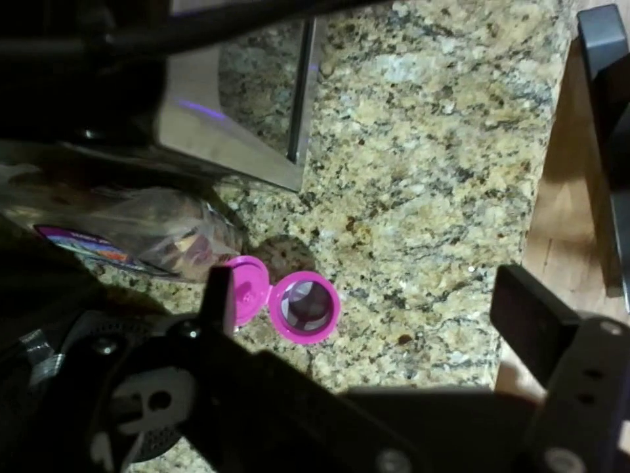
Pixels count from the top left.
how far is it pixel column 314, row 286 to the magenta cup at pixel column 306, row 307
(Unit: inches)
1.1 inches
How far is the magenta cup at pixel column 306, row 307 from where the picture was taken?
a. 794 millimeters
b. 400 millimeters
b. 400 millimeters
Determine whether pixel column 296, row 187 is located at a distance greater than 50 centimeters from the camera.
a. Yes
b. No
b. No
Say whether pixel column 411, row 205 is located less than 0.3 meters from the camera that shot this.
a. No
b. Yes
a. No
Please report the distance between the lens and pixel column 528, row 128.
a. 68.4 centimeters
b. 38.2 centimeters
b. 38.2 centimeters
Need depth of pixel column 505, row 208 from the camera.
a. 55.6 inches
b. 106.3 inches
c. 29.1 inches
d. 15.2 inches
d. 15.2 inches
